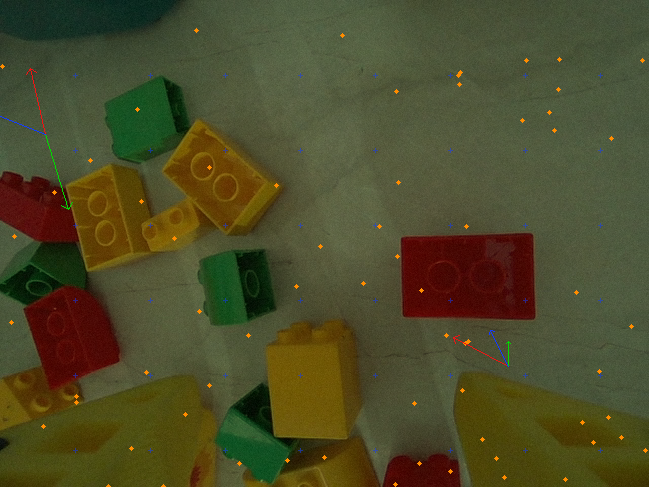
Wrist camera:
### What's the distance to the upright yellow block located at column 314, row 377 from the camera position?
16.0 cm

